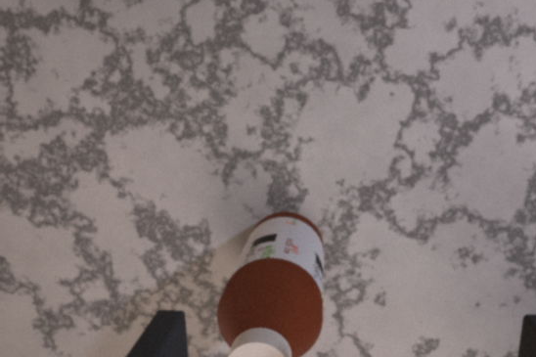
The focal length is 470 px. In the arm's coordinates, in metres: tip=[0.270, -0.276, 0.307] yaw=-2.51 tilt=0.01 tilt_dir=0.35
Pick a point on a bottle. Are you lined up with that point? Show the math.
Bottle: pixel (272, 303)
Going straight down, the gripper lands at: (335, 179)
Error right in the image ≈ -0.034 m
Error up in the image ≈ -0.037 m
Image right, in the arm's axes = (cos(yaw), sin(yaw)) = (cos(-2.51), sin(-2.51)) = (-0.807, -0.590)
Image up, in the arm's axes = (-sin(yaw), cos(yaw)) = (0.590, -0.807)
Move = error right × image right + error up × image up = -0.034 × (-0.807, -0.590) + (-0.037) × (0.590, -0.807) = (0.006, 0.050) m
Goal = tip + move = (0.270, -0.276) + (0.006, 0.050) = (0.276, -0.226) m
Length of the move = √(0.006² + 0.050²) = 0.050 m
Lined up (within 0.02 m)? 0.050 ≥ 0.02, so no
